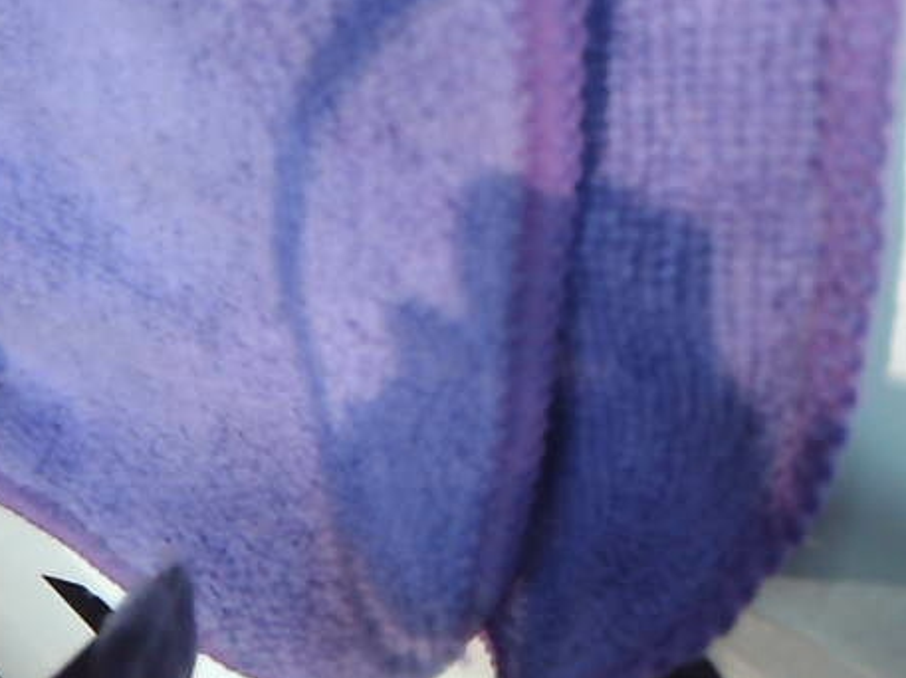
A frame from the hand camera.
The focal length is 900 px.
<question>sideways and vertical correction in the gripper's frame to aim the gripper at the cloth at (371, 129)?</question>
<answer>left 0.3 cm, then up 4.3 cm</answer>
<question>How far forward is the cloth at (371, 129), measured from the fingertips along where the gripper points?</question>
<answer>1.8 cm</answer>
